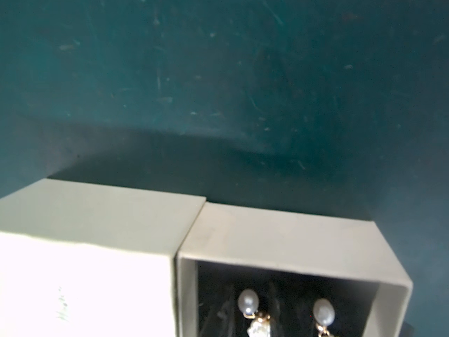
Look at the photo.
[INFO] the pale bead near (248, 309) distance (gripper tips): 1.6 cm
